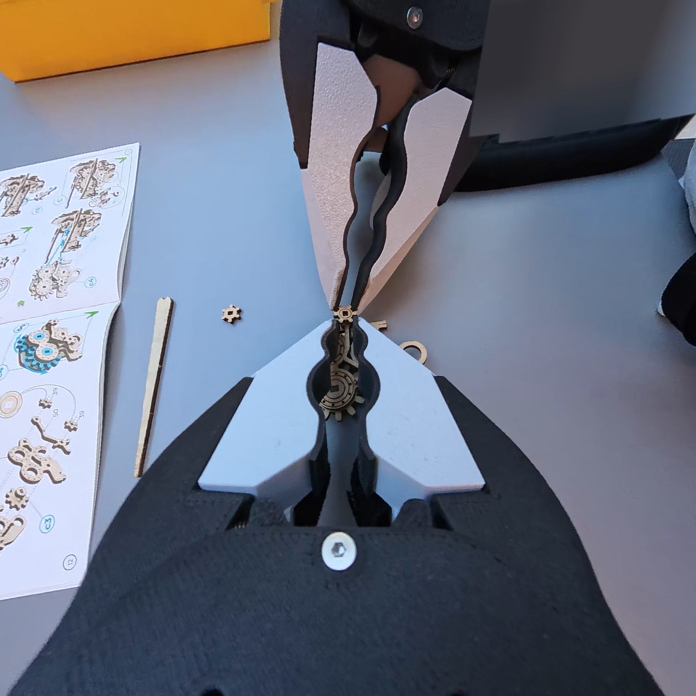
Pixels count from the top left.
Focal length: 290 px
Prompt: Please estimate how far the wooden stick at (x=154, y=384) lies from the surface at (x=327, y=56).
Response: approx. 17.4 cm

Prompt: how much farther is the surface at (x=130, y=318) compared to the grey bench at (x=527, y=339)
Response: approx. 2.6 cm

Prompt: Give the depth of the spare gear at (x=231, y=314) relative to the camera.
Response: approx. 17.8 cm

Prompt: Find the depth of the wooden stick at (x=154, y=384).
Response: approx. 16.5 cm

